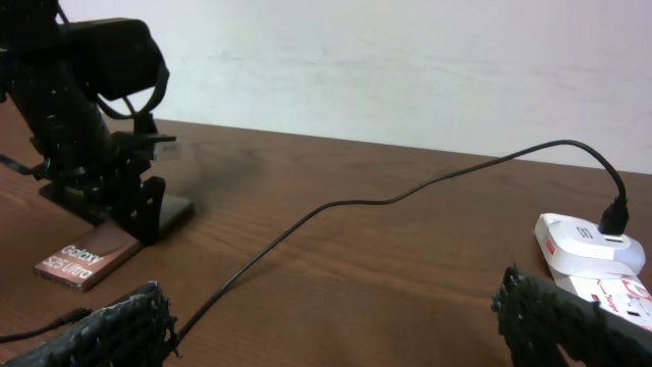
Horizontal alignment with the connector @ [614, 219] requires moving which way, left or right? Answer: Right
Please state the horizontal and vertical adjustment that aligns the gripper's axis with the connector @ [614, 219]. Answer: 256 mm right, then 79 mm down
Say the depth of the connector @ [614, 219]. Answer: 289 mm
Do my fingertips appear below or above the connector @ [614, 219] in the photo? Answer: Below
